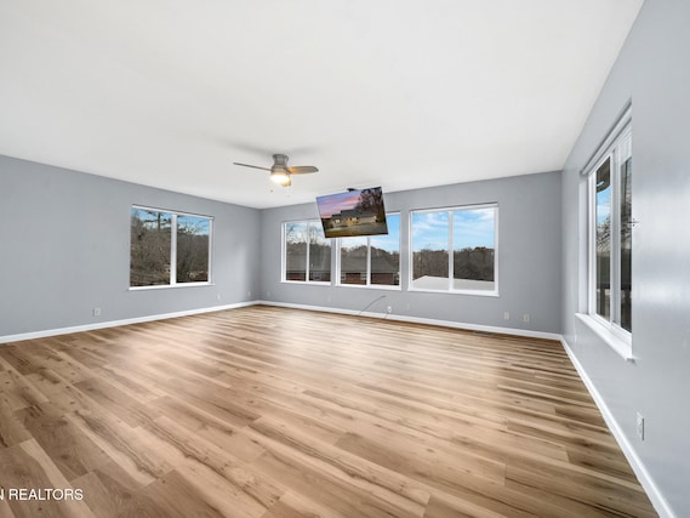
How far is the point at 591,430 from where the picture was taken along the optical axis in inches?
76.7

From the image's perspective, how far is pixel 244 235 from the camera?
784 cm

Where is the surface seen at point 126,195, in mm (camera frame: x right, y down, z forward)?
(-4153, -1205, 5613)

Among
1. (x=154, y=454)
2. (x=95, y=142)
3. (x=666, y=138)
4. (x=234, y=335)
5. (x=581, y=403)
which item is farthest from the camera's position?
(x=234, y=335)

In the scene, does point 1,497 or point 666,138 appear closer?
point 666,138

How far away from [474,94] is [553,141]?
165 centimetres

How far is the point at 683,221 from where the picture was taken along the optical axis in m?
1.12

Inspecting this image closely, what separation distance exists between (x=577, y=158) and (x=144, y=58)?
14.4 ft

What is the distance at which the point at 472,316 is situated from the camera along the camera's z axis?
503cm

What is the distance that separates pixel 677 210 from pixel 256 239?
8.10 m

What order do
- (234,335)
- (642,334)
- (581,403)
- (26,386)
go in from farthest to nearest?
1. (234,335)
2. (26,386)
3. (581,403)
4. (642,334)

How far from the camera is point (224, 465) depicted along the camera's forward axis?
1719mm

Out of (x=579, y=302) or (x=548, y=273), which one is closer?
(x=579, y=302)

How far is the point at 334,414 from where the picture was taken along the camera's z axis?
2.26m

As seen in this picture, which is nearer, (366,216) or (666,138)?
(666,138)

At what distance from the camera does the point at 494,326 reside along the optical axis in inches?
190

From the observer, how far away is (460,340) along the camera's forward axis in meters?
4.33

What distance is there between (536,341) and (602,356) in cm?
225

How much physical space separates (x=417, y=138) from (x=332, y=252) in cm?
397

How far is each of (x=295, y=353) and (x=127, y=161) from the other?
392cm

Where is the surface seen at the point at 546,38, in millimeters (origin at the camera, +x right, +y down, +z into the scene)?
(1367, -1492, 1803)

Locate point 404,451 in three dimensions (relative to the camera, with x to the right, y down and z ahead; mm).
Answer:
(394, 1257, 1792)

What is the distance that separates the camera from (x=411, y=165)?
14.3 ft
